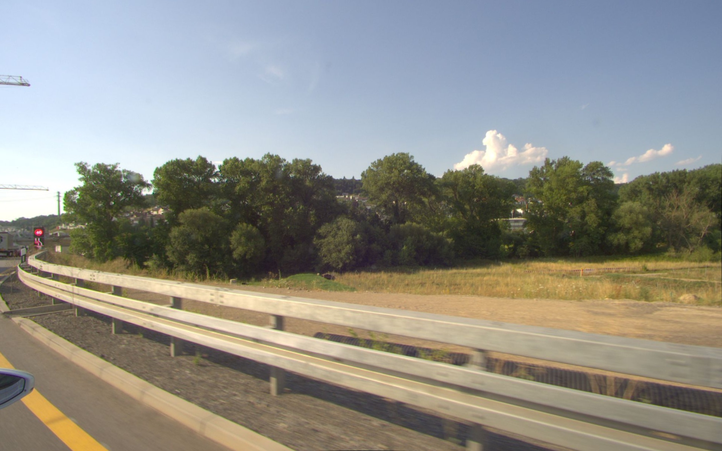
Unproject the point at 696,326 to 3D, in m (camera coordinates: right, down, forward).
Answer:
(9.03, 2.45, 9.95)

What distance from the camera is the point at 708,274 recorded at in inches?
2680

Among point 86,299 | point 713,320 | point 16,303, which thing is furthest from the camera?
point 713,320

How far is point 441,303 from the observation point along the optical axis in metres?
12.9

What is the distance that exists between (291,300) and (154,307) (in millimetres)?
4384

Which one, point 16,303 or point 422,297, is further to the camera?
point 422,297

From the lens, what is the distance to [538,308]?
12.2 metres

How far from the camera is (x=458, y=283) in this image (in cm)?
6544

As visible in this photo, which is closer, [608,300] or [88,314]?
[88,314]

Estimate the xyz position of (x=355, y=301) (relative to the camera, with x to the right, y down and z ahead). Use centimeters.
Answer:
(-20, 235, 1308)

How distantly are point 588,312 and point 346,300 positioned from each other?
7.86m

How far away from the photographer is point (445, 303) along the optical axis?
12870mm

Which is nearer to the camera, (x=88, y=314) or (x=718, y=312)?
(x=88, y=314)

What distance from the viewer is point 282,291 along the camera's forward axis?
15.7 meters

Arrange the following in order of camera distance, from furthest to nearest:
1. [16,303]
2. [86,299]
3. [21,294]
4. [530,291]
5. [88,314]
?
[530,291] > [21,294] > [16,303] > [88,314] > [86,299]

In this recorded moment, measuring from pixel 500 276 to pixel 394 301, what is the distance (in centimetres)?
6654

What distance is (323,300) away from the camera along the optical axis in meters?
13.2

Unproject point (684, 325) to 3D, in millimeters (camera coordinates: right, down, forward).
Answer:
(8839, 2446, 10105)

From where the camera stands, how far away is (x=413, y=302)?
512 inches

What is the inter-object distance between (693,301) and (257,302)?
18379 mm

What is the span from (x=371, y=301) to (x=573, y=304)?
736 centimetres

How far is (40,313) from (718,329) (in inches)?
627

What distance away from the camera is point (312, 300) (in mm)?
13257
